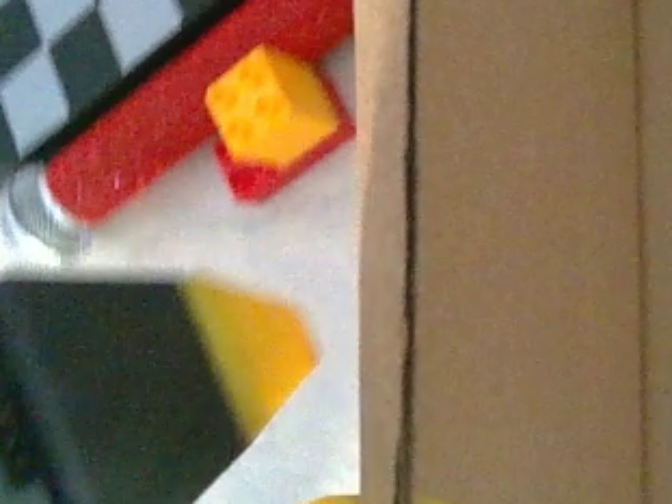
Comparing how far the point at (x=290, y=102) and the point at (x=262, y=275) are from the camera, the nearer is the point at (x=290, y=102).
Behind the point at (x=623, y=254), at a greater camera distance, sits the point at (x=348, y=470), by 0.108 m.
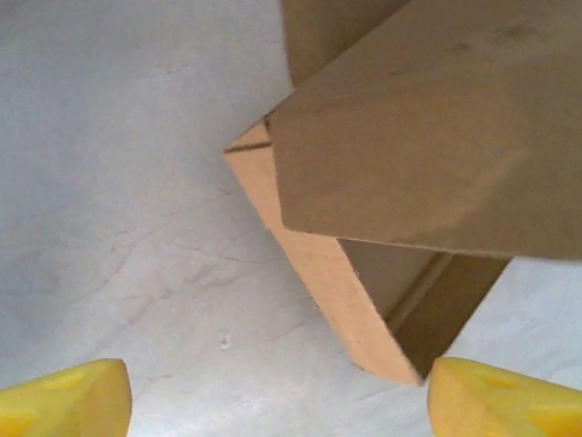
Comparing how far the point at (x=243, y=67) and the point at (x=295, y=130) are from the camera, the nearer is the point at (x=295, y=130).
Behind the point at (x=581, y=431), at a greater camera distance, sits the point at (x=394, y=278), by 0.248 m.
